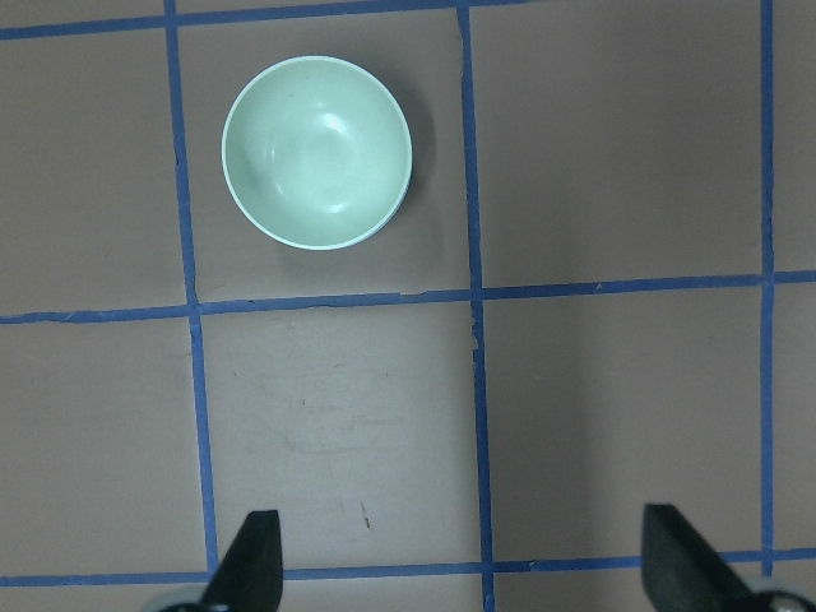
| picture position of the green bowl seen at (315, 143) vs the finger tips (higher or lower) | higher |
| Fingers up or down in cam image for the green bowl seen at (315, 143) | up |
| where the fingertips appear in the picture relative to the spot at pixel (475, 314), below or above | below |
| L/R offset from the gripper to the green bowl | 9.3 cm left |
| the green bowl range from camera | 48.1 cm |
